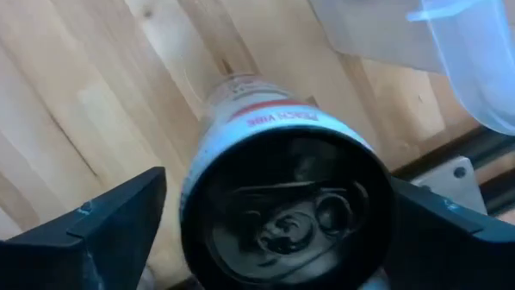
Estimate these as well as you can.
**Question:** Check whether the silver can located at (287,182) sits less than 50mm away from the jaw tips.
**Answer:** Yes

